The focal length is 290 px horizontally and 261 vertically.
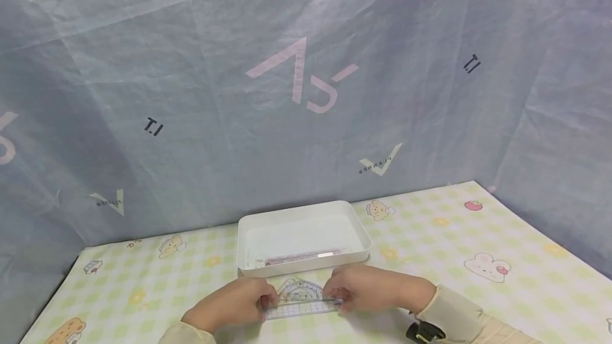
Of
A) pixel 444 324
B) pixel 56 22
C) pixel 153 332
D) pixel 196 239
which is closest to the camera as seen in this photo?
pixel 444 324

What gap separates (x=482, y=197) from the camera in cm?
74.0

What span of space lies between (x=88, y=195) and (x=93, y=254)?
0.176 meters

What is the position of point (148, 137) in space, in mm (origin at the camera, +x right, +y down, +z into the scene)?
(-295, -71, 526)

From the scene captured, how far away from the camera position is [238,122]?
541 millimetres

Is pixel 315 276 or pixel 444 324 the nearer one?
pixel 444 324

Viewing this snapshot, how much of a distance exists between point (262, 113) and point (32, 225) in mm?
523

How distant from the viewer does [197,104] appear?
0.503 metres

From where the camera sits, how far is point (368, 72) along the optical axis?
0.540 meters

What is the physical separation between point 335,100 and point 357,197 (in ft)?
1.001

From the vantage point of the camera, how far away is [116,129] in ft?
1.670

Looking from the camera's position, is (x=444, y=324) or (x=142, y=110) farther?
(x=142, y=110)

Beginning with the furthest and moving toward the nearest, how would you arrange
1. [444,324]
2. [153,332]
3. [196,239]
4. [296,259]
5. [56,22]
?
[196,239]
[296,259]
[153,332]
[56,22]
[444,324]

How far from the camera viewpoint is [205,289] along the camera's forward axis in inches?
21.67

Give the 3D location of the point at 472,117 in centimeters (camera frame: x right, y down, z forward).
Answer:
(36.1, -13.2, 67.7)

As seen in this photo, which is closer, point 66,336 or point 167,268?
point 66,336

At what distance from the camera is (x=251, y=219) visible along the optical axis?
0.690 metres

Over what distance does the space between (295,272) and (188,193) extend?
29.7 centimetres

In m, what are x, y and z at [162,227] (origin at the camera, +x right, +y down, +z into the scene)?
(-0.358, 0.154, 0.695)

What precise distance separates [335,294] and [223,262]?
0.824 feet

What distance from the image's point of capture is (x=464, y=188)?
77.6 centimetres

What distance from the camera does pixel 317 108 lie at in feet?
1.818

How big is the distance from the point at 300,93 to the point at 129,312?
552 mm
